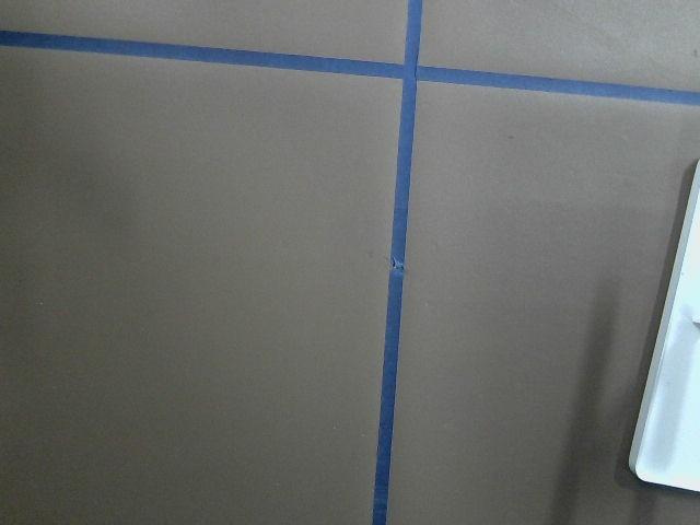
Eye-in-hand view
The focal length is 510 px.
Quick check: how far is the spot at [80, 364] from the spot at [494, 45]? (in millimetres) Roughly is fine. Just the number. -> 356
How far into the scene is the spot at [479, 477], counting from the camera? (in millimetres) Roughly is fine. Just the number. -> 361
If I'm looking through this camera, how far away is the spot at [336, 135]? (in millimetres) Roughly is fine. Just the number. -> 347
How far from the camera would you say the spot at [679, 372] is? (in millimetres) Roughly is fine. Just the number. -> 366
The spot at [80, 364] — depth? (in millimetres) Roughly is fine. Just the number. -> 339
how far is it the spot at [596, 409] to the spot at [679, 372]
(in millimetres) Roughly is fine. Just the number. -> 66
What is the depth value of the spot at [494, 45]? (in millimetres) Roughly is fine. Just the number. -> 353
